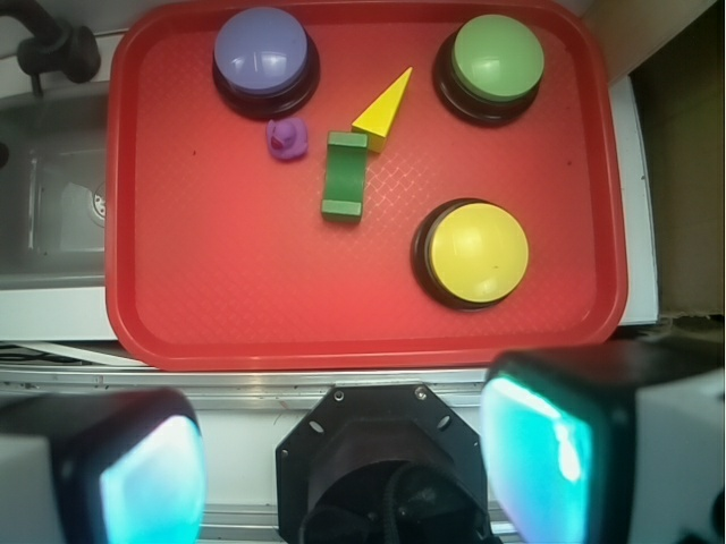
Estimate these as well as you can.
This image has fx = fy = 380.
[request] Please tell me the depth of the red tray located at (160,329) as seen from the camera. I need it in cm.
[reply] 30.1 cm.
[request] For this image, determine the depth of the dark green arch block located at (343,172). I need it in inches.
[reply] It's about 11.1 in away.
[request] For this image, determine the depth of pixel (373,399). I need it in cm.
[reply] Close to 27.8 cm.
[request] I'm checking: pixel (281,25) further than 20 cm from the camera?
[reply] yes
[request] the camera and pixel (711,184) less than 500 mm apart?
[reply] yes
